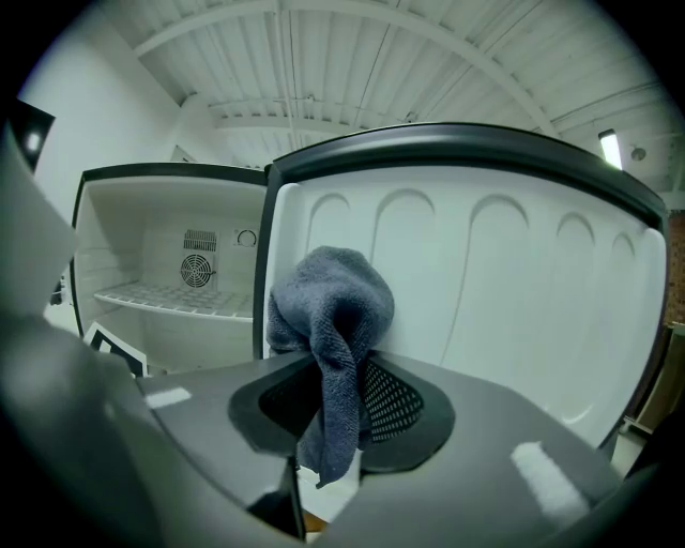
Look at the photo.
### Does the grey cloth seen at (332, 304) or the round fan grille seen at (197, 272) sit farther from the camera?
round fan grille

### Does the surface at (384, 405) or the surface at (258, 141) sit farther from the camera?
surface at (258, 141)

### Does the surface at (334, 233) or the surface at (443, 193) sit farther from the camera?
surface at (334, 233)

